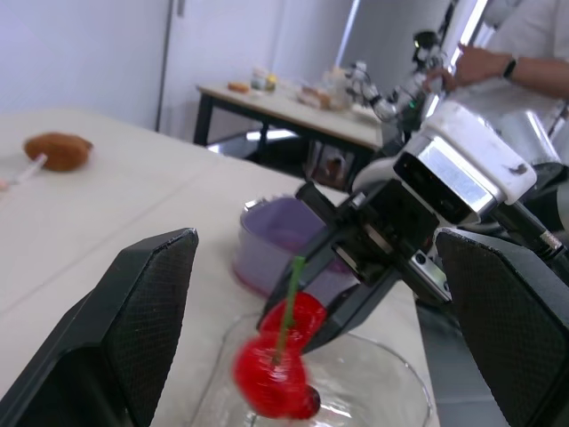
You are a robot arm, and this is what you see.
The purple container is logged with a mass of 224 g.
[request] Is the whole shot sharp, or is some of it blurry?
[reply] Some of it is blurry, including the red object near the bottom and the background.
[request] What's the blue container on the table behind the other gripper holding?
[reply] The container is purple, not blue.
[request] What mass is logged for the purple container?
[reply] The purple container's logged mass is 224 g.
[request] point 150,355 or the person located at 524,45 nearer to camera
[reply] Comparing point 150,355 and the person located at 524,45, the smaller distance from the camera belongs to point 150,355.
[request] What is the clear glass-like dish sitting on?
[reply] It's sitting on the white table.
